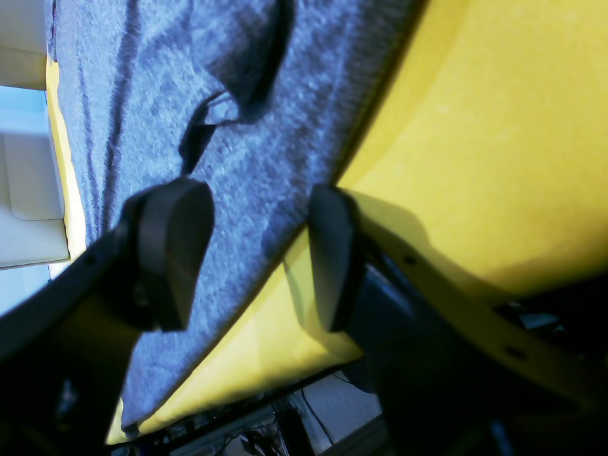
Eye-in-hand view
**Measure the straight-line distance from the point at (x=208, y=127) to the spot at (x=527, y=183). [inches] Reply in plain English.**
Measured point to point, the point at (x=208, y=127) and the spot at (x=527, y=183) are 5.5 inches apart.

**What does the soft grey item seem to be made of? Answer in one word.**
fabric

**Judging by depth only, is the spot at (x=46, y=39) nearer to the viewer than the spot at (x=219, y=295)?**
nope

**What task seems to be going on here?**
handling or folding cloth

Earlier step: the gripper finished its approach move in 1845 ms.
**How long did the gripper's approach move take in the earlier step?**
1845 ms

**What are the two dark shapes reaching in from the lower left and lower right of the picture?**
black gripper fingers

